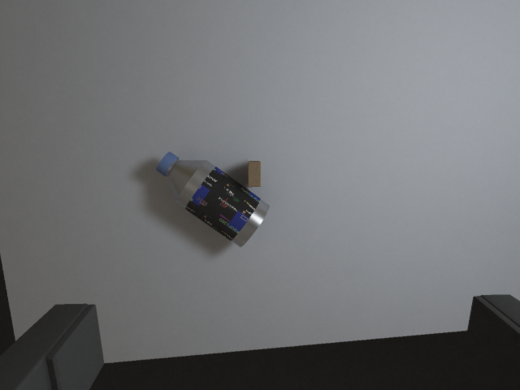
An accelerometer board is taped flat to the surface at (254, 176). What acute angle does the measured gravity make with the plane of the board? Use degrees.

90°.

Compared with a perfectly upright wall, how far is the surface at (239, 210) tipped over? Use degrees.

73°.

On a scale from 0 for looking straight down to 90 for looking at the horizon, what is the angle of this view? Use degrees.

7°.

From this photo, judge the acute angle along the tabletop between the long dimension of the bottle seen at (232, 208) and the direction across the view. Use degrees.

36°.

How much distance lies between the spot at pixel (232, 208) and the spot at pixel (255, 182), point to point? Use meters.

0.04 meters.

